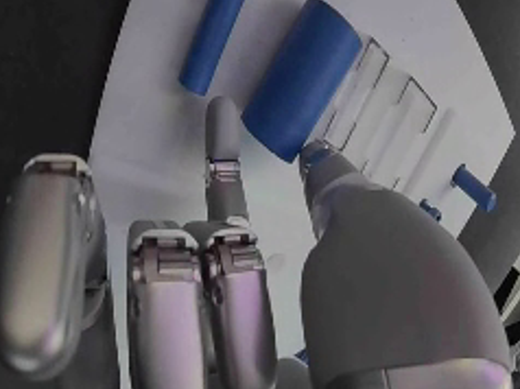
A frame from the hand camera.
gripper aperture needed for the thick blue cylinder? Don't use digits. Thirty-one millimetres
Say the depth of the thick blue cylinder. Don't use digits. One hundred twenty-eight millimetres
